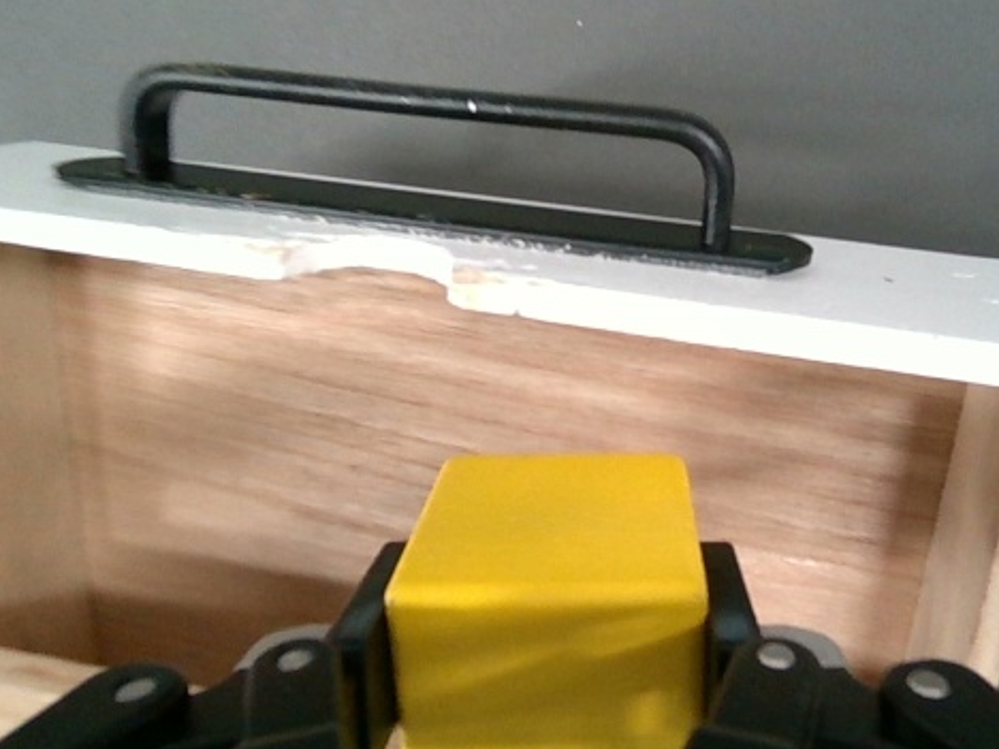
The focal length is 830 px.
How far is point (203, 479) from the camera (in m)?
0.292
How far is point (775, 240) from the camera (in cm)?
20.7
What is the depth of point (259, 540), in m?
0.296
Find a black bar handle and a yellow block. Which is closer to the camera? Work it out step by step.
Black bar handle: at (146, 107), depth ≈ 21.7 cm
Yellow block: at (549, 587), depth ≈ 12.8 cm
Compare the depths: 12.8 < 21.7
Answer: yellow block
